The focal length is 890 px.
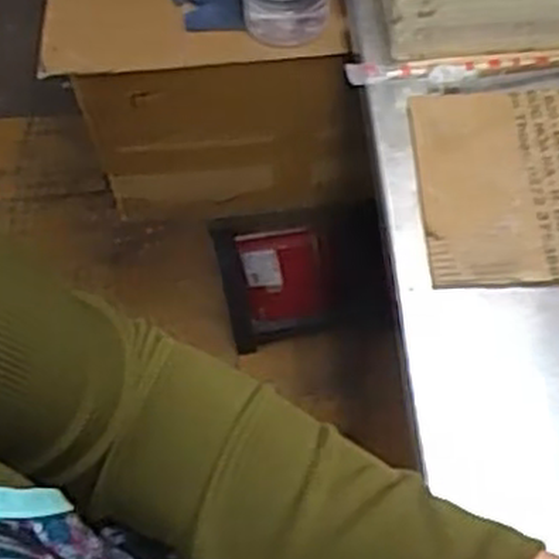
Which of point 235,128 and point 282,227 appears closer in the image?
point 235,128

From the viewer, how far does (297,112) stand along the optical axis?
3.308ft

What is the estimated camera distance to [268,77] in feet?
3.143

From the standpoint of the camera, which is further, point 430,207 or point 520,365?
point 430,207

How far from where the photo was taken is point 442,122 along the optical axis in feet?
2.497

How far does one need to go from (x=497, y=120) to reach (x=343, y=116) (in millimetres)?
294

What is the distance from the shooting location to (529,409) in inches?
24.70

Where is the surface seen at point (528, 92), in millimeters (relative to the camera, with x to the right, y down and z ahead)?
(225, -168, 771)

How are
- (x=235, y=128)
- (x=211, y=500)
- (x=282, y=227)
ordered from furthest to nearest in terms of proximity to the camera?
(x=282, y=227) > (x=235, y=128) > (x=211, y=500)

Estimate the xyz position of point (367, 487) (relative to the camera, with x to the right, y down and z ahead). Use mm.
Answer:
(36, 80, 364)

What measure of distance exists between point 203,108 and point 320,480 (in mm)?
696

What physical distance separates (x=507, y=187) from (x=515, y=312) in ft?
0.363

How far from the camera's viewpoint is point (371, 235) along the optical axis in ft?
4.334

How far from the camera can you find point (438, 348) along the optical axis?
2.170 ft

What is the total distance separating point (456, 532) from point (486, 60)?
546 mm

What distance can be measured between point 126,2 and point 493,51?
0.419 metres

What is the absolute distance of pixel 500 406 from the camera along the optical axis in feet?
2.074

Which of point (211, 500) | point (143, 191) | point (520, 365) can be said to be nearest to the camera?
point (211, 500)

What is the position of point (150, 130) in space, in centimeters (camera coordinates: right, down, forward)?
(-14.9, -17.4, 104.0)

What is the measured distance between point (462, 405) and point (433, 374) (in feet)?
0.099

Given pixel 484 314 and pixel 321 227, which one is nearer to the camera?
pixel 484 314

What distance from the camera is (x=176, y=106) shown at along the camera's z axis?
3.276ft

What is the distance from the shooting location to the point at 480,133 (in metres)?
0.746
